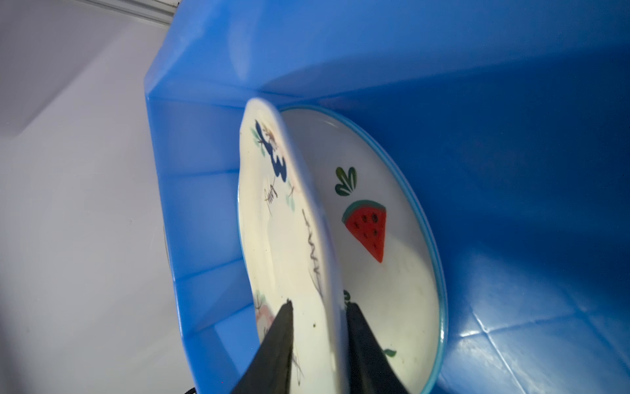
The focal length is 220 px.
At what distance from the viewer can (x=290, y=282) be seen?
14.0 cm

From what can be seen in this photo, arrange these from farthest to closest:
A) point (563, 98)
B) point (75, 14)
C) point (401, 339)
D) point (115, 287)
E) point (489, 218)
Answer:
point (115, 287) > point (75, 14) > point (401, 339) > point (489, 218) > point (563, 98)

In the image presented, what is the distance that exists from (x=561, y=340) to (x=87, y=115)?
708 millimetres

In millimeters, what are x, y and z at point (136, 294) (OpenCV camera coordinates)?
(-473, 254, 572)

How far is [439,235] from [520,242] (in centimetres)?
3.1

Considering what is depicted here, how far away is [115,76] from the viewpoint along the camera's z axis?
469mm

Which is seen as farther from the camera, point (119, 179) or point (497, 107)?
point (119, 179)

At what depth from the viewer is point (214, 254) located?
23.4cm

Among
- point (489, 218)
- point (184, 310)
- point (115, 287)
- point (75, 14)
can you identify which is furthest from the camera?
point (115, 287)

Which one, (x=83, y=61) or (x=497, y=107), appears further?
(x=83, y=61)

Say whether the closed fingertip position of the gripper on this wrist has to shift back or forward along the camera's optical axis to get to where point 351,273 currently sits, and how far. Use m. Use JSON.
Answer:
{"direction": "forward", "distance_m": 0.054}

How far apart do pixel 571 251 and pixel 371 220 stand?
0.256 ft

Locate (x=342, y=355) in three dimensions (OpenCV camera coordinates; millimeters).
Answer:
(8, 53, 75)

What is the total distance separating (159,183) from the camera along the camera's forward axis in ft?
0.645

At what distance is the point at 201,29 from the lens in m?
0.070

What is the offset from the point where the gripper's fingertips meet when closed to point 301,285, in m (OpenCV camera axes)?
(-0.009, 0.000, 0.030)

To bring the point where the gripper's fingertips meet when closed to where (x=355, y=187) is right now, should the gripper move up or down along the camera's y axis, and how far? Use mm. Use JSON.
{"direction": "up", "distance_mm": 52}

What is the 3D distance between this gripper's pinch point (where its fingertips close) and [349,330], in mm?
19

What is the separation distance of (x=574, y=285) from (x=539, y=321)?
1.9 cm

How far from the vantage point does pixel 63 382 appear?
0.513 metres

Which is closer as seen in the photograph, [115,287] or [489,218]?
[489,218]

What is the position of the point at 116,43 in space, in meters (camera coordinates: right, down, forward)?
(-0.423, -0.285, 0.461)

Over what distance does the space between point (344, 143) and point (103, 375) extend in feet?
2.774

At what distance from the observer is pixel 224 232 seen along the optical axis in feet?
0.779

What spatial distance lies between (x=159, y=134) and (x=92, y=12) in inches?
18.98

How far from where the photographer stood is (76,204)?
1.543ft

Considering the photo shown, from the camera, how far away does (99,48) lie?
44.7 cm
